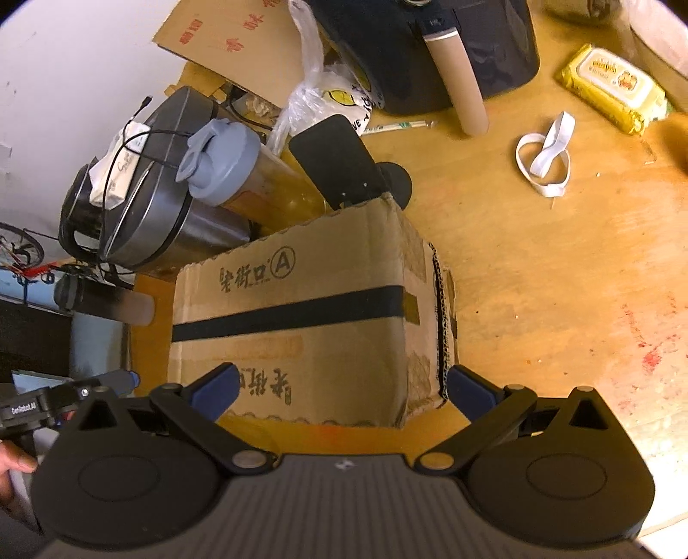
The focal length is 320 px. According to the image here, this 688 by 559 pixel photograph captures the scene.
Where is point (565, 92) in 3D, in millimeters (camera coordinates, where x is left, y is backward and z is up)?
(-279, -268, 248)

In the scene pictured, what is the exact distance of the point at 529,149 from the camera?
0.285 m

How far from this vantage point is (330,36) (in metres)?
0.274

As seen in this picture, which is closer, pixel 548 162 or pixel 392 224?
pixel 392 224

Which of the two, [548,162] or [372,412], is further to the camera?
[548,162]

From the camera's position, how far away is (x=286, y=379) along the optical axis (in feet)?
0.615

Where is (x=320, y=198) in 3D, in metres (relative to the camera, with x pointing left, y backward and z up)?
(0.029, -0.387, 0.115)

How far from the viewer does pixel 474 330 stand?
11.31 inches

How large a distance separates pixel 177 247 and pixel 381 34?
0.333 meters

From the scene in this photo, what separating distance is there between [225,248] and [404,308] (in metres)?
0.301

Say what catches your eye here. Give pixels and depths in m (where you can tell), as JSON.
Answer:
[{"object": "plain white wall", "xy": [77, 77]}, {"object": "light wooden tabletop", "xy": [559, 275], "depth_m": 0.253}]

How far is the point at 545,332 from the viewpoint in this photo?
0.820ft

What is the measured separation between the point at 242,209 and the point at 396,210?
198 mm

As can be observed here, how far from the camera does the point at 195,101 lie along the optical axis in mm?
335

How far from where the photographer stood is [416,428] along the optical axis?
29.4cm

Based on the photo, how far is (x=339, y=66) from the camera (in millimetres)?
404

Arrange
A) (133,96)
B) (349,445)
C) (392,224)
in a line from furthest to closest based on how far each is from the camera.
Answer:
(133,96)
(349,445)
(392,224)

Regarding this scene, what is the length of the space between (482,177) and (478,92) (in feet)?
0.319
